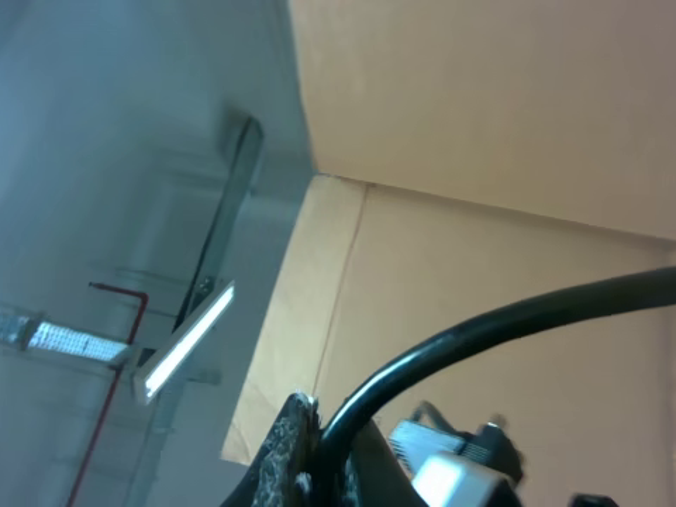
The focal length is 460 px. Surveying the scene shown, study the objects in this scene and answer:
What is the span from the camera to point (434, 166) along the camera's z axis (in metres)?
0.869

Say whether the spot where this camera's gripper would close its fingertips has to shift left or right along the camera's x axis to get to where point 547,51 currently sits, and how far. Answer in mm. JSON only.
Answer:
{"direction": "right", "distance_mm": 258}

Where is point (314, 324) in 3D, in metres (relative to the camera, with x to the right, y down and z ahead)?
(-0.051, 0.157, 1.010)

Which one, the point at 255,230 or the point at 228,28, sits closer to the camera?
the point at 228,28

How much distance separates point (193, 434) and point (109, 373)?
757 millimetres

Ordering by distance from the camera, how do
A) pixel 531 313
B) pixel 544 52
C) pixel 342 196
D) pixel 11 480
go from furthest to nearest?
pixel 11 480 → pixel 342 196 → pixel 544 52 → pixel 531 313

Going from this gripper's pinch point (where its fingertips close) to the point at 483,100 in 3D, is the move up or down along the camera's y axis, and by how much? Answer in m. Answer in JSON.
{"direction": "up", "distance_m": 0.259}

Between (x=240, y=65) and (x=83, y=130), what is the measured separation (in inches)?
44.56

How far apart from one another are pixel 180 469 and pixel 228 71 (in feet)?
9.353

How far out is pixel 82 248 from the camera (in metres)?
2.925

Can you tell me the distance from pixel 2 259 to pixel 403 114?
8.540 feet

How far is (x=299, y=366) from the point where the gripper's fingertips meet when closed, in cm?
92.0

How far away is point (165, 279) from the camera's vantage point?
11.777ft

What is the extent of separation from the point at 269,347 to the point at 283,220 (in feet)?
9.086

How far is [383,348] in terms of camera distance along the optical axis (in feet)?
3.192

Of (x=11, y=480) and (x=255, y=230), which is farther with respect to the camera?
(x=255, y=230)

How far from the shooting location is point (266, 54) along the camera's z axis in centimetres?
287.4

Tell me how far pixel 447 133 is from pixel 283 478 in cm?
76.1

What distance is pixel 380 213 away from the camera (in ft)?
3.495

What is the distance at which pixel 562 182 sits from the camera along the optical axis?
802mm

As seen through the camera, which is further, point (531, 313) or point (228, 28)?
point (228, 28)

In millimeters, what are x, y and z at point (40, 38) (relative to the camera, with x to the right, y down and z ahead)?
(-1518, -1096, 2298)

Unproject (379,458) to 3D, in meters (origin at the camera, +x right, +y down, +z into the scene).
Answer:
(0.006, 0.030, 0.068)

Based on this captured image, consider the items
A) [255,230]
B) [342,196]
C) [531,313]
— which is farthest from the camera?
[255,230]

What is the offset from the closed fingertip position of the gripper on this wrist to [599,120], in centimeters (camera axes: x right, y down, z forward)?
(37.1, -22.3, 54.8)

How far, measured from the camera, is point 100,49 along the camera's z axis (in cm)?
259.3

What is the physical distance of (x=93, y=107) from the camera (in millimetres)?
2691
